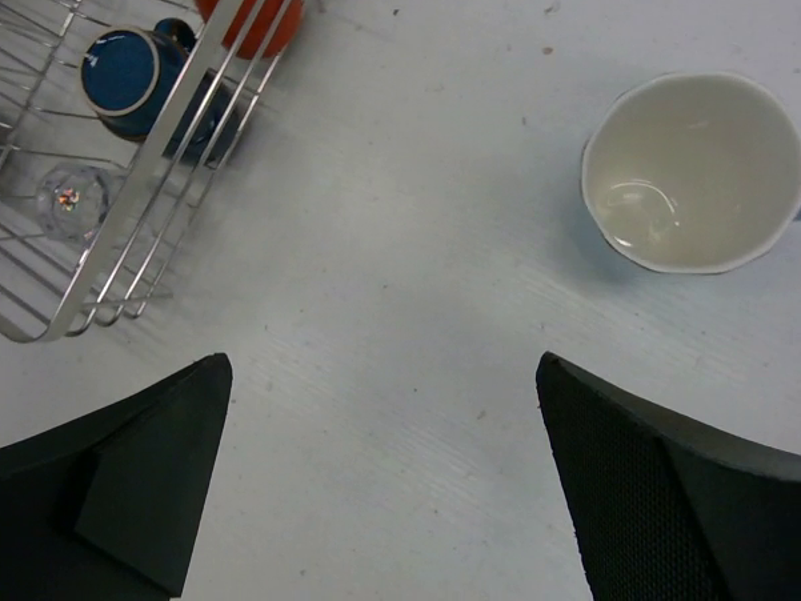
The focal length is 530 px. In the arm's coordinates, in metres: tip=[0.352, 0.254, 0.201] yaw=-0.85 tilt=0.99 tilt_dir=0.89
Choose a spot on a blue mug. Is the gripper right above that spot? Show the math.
Blue mug: pixel (136, 73)
Going straight down, the gripper lands at: (459, 344)
Gap right in the picture: about -0.153 m
Gap up in the picture: about 0.144 m
Picture right, in the arm's axes = (cos(yaw), sin(yaw)) = (cos(-0.85), sin(-0.85)) = (0.660, -0.751)
Picture up, in the arm's axes = (-sin(yaw), cos(yaw)) = (0.751, 0.660)
Move = gap right * picture right + gap up * picture up = -0.153 * (0.660, -0.751) + 0.144 * (0.751, 0.660) = (0.007, 0.210) m
Goal = tip + move = (0.352, 0.254) + (0.007, 0.210) = (0.359, 0.464) m
Length of the move = sqrt(0.007^2 + 0.210^2) = 0.210 m
Lined up (within 0.02 m)? 0.210 >= 0.02, so no
